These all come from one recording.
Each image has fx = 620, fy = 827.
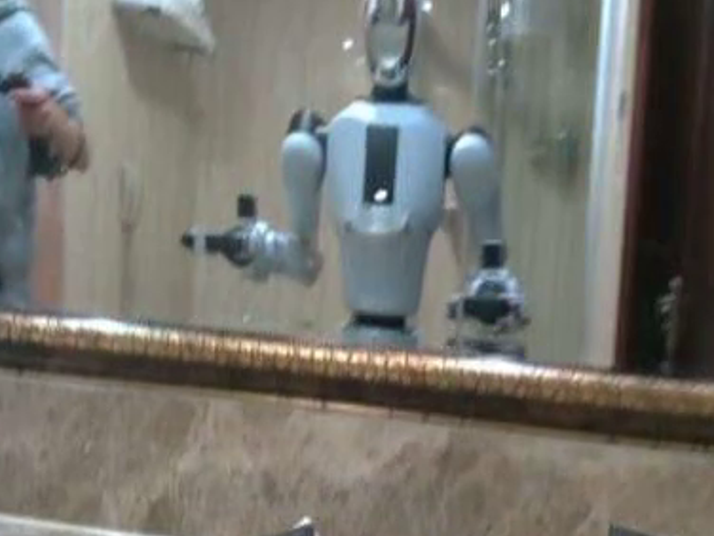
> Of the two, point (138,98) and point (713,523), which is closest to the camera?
point (713,523)
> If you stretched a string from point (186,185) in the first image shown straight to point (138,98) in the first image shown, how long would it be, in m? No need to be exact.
0.5 m
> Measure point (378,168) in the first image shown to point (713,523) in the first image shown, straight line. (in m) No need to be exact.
1.0 m
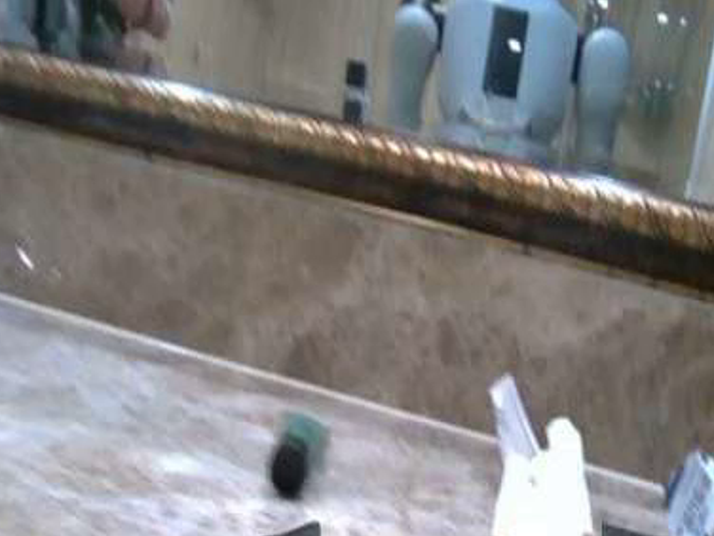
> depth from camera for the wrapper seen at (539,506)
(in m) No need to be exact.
0.4 m
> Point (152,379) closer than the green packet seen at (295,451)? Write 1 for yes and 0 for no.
0
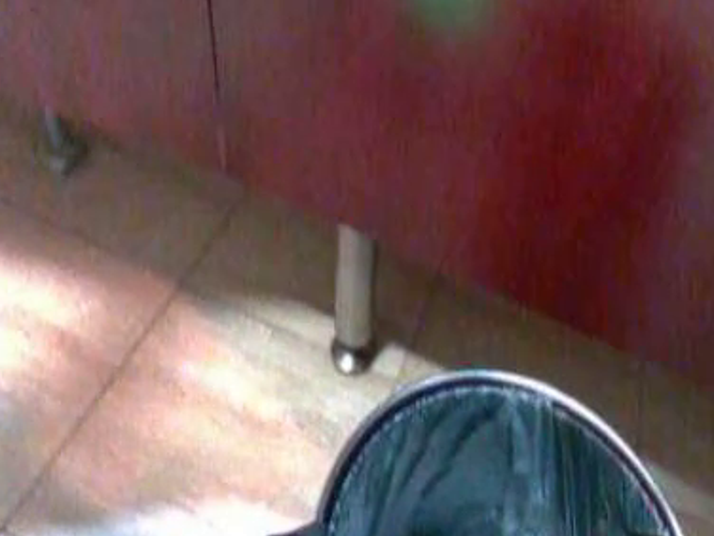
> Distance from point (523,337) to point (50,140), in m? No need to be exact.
0.8 m
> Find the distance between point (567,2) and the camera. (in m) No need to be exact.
0.5 m
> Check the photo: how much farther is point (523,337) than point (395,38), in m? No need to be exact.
0.4 m
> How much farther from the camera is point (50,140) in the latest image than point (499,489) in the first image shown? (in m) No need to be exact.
0.5 m
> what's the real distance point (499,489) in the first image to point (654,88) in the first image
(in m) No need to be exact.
1.3 m
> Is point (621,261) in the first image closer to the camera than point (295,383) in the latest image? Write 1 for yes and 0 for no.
0
